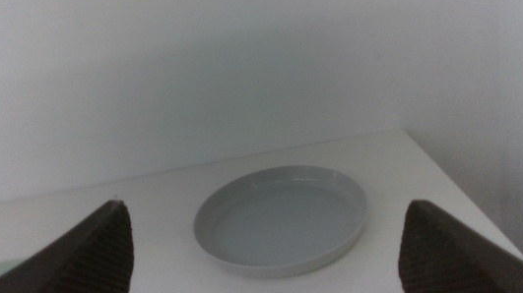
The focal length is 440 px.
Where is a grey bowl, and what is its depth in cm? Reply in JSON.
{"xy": [282, 219], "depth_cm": 48.7}
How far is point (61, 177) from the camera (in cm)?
67.6
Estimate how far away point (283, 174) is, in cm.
55.6
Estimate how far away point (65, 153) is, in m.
0.663
